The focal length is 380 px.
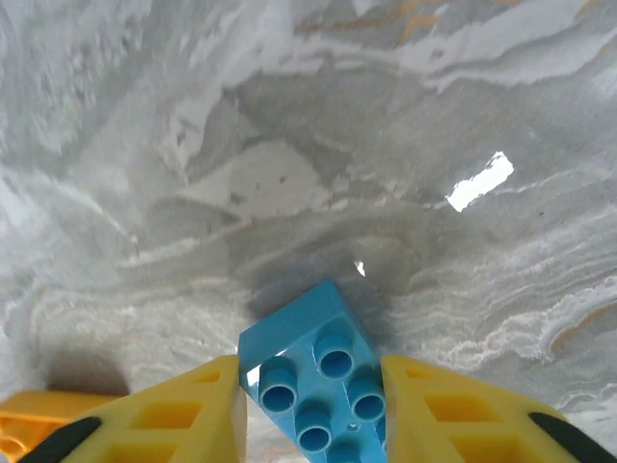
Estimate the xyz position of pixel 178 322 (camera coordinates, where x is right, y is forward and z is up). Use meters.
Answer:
(-0.040, 0.115, -0.028)

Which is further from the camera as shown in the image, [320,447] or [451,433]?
[320,447]

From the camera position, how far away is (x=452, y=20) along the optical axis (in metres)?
0.078

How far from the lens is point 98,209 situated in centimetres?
10.0

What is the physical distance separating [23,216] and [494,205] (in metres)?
0.126

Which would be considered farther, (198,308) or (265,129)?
(198,308)

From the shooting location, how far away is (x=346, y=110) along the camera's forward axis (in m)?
0.087

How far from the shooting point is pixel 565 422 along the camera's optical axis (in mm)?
60

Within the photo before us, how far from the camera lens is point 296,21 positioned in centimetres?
8.0

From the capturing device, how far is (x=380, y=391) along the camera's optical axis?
0.088 metres

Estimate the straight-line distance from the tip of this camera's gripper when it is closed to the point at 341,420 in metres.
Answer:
0.015

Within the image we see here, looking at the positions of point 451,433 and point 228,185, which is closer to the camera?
point 451,433

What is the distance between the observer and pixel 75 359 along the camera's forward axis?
4.87 inches

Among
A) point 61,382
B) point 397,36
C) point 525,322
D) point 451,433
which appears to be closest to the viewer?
point 451,433

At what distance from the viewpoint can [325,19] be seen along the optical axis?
7.9 cm

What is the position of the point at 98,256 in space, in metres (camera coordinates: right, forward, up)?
(-0.060, 0.107, -0.007)

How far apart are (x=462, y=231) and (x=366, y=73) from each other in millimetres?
46

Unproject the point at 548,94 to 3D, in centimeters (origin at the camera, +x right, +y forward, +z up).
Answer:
(5.3, 8.3, 3.1)

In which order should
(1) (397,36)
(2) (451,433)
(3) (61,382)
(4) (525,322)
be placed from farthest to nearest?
(3) (61,382)
(4) (525,322)
(1) (397,36)
(2) (451,433)

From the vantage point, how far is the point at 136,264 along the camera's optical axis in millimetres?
107

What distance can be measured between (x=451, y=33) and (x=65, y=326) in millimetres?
135

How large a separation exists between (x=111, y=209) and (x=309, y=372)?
0.067 metres

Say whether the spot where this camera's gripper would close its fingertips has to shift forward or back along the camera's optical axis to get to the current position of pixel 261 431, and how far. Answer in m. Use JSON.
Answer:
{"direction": "forward", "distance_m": 0.040}

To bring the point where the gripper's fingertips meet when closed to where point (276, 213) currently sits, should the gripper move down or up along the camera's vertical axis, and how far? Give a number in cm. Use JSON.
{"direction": "up", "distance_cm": 4.0}

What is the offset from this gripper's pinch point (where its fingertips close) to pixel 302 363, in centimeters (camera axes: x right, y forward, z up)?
(-0.3, -0.4, 0.4)

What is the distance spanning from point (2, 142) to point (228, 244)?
62 millimetres
